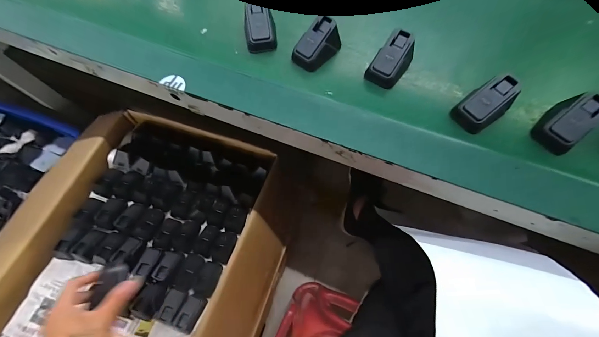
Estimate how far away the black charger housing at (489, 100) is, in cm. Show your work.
Opposite edges: (459, 124), (518, 80)
True span ≈ 8.9 cm
Span in pixels = sqrt((518 - 459)^2 + (124 - 80)^2) = 74 px
Focal length ≈ 260 px
Distance = focal length * true span / span in pixels = 260 * 8.9 / 74 = 31.3 cm
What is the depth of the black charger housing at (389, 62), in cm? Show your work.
Opposite edges: (410, 33), (376, 85)
True span ≈ 8.1 cm
Span in pixels = sqrt((410 - 376)^2 + (85 - 33)^2) = 62 px
Distance = focal length * true span / span in pixels = 260 * 8.1 / 62 = 34.0 cm
